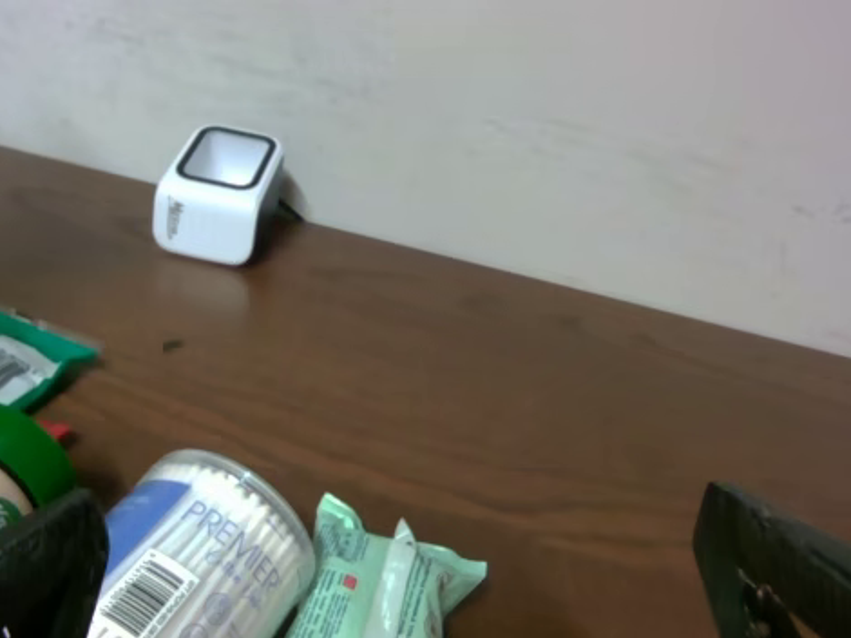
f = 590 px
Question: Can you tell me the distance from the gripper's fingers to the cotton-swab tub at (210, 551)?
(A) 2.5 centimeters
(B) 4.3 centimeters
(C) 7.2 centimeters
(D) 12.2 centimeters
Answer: (D)

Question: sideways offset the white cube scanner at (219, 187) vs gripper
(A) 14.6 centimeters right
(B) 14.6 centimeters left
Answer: (B)

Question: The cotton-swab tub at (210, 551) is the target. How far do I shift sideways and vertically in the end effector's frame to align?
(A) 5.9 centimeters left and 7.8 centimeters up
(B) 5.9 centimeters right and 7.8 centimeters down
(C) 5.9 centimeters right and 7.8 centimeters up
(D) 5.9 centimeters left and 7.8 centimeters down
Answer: (D)

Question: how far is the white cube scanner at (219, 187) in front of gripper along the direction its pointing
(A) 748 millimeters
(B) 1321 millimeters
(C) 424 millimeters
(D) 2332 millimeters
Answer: (C)

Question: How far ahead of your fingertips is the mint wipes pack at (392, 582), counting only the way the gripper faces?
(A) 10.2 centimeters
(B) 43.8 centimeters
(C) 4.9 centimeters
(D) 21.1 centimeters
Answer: (A)

